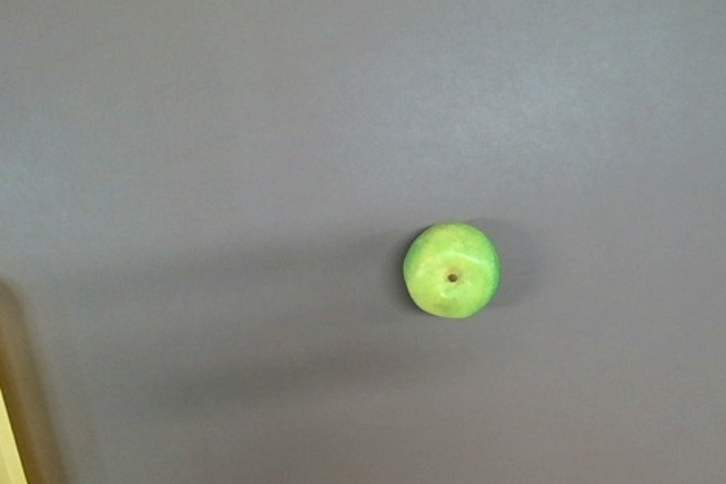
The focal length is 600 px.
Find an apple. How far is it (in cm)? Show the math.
Location: (450, 261)
Edge pixels: (451, 222), (451, 318)
Span in the image = 318 - 222 = 96 px
Real span: about 7.9 cm
Depth = focal length * real span / span in the image = 600 * 7.9 / 96 = 49.4 cm
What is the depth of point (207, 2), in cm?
48.6
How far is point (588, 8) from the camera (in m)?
0.495
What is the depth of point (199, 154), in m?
0.517
